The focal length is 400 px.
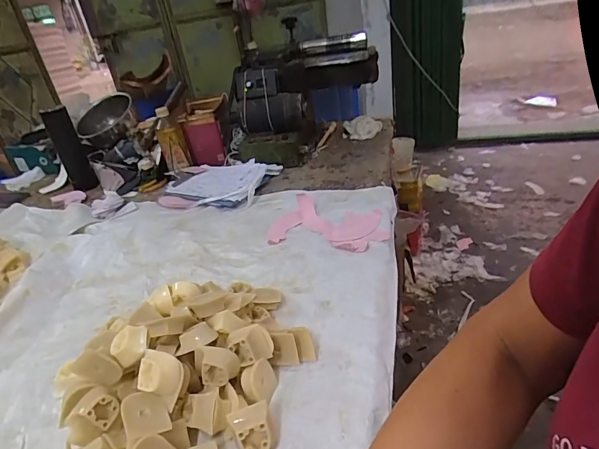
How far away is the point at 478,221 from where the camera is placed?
1.921 metres

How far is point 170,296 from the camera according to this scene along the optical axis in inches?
20.76

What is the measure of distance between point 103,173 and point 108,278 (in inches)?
19.68

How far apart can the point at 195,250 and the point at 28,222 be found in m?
0.510

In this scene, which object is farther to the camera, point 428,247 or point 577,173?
point 577,173

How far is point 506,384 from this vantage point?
289 mm

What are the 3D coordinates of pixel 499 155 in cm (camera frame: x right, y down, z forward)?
(123.3, -42.4, 251.0)

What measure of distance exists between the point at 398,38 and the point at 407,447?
101.62 inches

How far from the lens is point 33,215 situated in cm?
96.7

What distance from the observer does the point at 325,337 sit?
507 millimetres

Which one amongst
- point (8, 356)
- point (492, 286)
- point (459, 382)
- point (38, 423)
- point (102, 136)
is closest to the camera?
point (459, 382)

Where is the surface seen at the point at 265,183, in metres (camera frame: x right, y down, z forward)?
(-0.077, -0.092, 0.906)

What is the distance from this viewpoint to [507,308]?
30.4 centimetres

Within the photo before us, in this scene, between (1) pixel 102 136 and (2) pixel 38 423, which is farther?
(1) pixel 102 136

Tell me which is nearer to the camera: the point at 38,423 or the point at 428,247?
the point at 38,423

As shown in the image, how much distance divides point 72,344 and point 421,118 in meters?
2.452

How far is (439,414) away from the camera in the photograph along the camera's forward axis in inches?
11.25

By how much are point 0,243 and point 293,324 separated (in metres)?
0.653

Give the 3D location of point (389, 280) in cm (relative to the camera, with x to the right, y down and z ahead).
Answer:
(13.4, 8.4, 59.8)

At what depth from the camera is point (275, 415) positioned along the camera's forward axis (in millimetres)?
426

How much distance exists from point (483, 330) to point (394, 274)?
1.017ft

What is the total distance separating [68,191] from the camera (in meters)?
1.041

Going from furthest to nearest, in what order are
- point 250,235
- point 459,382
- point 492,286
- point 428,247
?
point 428,247
point 492,286
point 250,235
point 459,382
